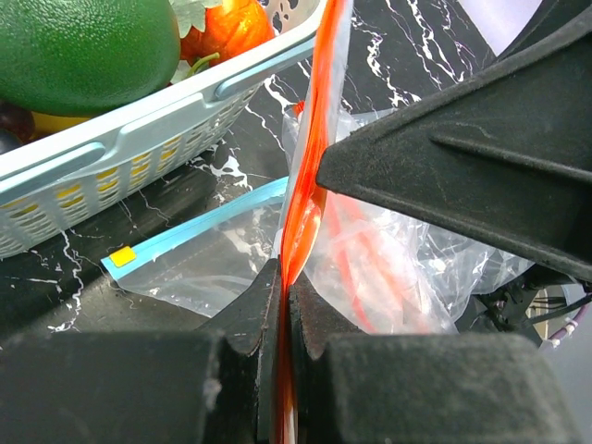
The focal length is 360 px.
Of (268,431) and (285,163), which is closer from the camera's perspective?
(268,431)

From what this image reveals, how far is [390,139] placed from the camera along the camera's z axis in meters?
0.105

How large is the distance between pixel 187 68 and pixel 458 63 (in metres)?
0.454

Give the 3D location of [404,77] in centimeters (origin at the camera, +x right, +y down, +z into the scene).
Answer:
(15.0, -19.1, 46.8)

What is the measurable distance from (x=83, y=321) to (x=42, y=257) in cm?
5.5

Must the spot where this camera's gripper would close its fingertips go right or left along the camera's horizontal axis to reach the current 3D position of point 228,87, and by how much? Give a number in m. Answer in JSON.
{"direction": "left", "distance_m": 0.027}

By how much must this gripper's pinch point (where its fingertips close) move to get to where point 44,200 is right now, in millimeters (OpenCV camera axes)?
(-121, -31, 31)

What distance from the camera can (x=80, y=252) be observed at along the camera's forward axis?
0.272 m

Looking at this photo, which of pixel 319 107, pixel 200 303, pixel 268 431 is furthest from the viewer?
pixel 200 303

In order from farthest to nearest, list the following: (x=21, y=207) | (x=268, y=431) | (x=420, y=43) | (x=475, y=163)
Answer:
(x=420, y=43) > (x=21, y=207) > (x=475, y=163) > (x=268, y=431)

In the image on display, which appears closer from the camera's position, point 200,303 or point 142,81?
point 142,81

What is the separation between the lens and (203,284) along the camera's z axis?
303mm

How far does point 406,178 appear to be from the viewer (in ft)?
0.345

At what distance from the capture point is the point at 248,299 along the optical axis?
0.340 ft

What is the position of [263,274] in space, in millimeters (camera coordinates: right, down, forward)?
(-9, 18, 131)

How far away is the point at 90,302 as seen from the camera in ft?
0.875

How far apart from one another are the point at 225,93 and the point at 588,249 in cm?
15.1

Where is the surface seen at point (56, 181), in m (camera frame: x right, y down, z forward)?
(-0.089, -0.016, 0.138)

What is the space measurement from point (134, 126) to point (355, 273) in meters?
0.223

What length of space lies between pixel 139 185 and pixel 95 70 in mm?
159

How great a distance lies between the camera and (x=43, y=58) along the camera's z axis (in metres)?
0.115

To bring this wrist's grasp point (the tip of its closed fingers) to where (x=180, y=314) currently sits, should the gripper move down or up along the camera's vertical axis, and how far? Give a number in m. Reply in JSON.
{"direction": "down", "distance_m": 0.053}

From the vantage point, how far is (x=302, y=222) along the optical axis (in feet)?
0.403

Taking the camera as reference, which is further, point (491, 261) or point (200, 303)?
point (491, 261)

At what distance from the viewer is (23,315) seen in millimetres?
248

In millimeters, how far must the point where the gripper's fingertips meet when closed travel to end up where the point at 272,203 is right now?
195

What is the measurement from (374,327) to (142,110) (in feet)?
0.834
